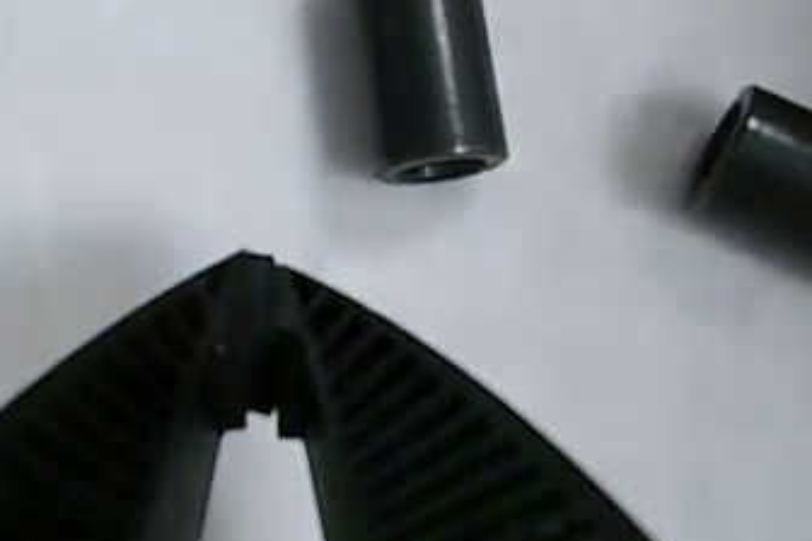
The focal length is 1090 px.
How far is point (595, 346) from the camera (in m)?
0.15
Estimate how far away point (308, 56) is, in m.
0.17
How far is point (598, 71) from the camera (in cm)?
16.1
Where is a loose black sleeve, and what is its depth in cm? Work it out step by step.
Location: (426, 44)
Edge pixels: (367, 51), (486, 31)
Apparent size = sqrt((486 - 367)^2 + (51 - 31)^2) = 121 px
Physical size: about 1.7 cm
Depth = focal length * physical size / apparent size = 1090 * 1.7 / 121 = 15.3 cm
